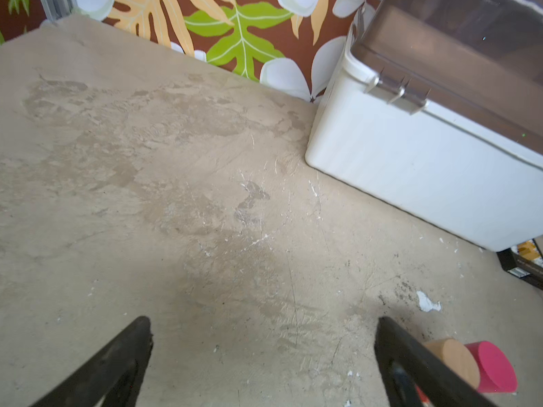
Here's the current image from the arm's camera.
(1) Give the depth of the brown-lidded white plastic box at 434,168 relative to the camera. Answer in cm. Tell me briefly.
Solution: Depth: 27.2 cm.
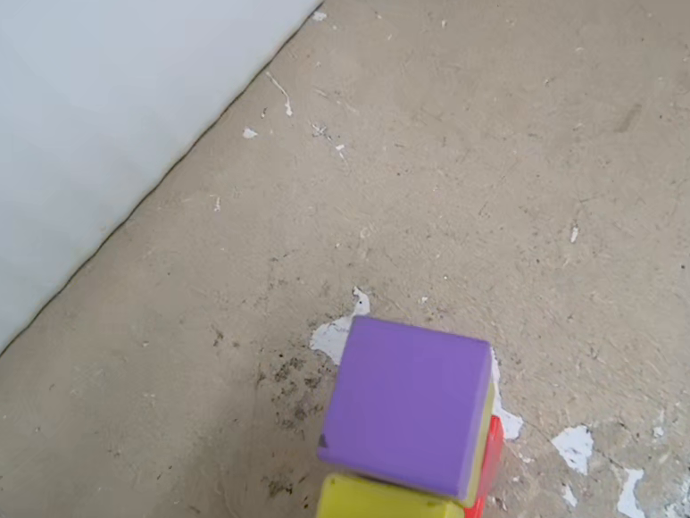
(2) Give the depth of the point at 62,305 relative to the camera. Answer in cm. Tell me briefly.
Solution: Depth: 28.9 cm.
